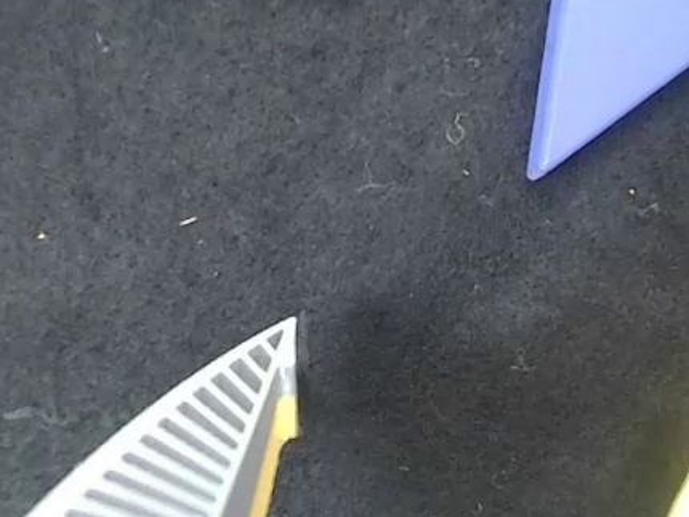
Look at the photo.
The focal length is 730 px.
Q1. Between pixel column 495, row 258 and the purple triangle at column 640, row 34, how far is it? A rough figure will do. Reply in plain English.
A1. The straight-line distance between the purple triangle at column 640, row 34 and pixel column 495, row 258 is 47 millimetres.

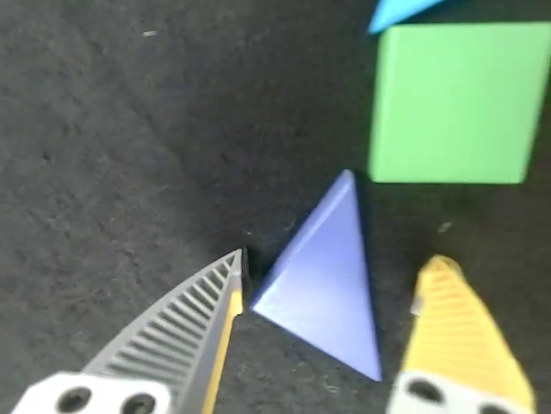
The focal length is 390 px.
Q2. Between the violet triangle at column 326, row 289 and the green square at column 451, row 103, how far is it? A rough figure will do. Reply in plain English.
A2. The straight-line distance between the green square at column 451, row 103 and the violet triangle at column 326, row 289 is 55 millimetres.

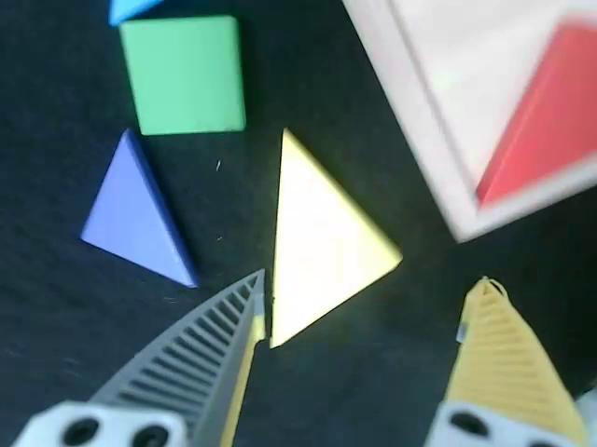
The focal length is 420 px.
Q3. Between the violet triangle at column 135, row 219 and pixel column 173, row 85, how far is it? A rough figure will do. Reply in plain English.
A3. The straight-line distance between pixel column 173, row 85 and the violet triangle at column 135, row 219 is 52 millimetres.

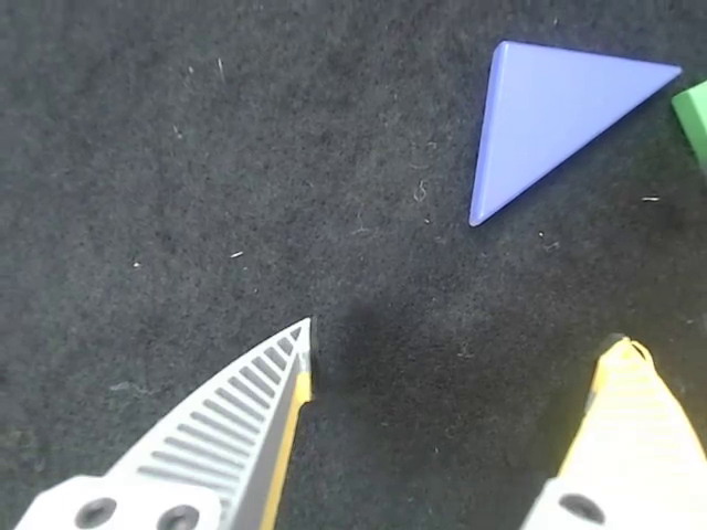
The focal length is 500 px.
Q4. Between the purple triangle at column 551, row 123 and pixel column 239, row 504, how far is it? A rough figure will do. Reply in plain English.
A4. The straight-line distance between pixel column 239, row 504 and the purple triangle at column 551, row 123 is 114 millimetres.

